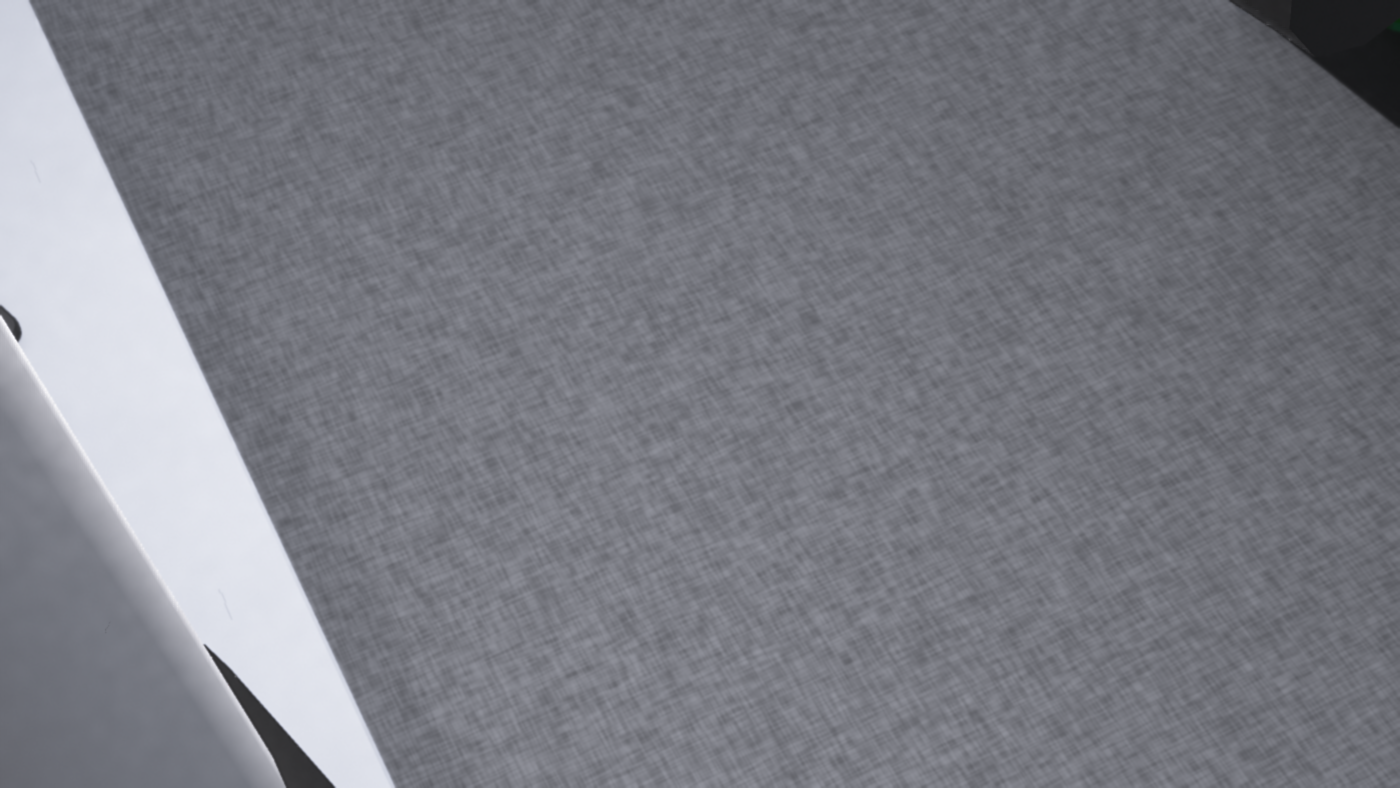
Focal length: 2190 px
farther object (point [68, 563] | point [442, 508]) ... point [442, 508]
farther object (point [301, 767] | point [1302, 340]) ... point [1302, 340]
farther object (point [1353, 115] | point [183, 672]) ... point [1353, 115]
